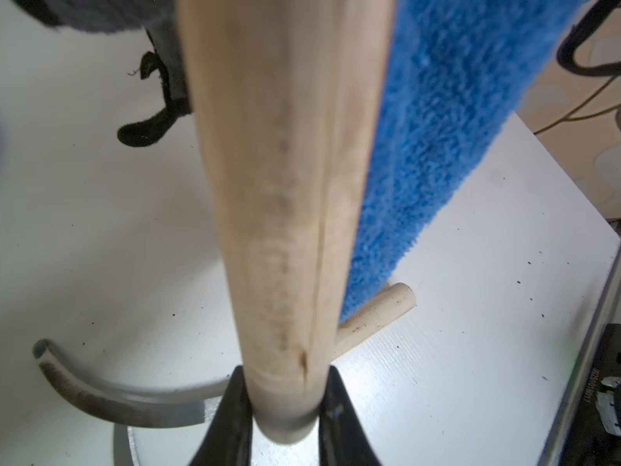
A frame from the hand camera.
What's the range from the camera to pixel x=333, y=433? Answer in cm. 5.9 centimetres
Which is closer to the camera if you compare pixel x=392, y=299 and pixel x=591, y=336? pixel x=392, y=299
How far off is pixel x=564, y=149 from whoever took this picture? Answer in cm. 47.6 centimetres
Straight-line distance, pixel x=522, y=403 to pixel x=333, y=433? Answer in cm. 32.1 centimetres
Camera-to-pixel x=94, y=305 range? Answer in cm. 16.8 centimetres
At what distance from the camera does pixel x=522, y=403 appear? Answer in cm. 28.0 centimetres
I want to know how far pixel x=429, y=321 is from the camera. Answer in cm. 26.6 centimetres
